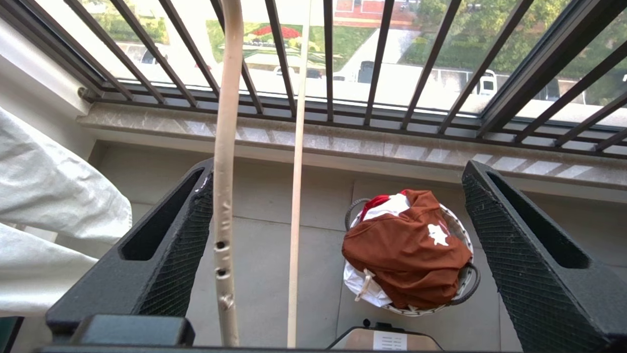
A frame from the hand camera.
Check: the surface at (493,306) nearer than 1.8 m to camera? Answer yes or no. Yes
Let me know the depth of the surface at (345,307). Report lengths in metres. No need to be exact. 1.3 m
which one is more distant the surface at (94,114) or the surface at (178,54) The surface at (94,114)
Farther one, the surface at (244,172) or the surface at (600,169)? The surface at (244,172)
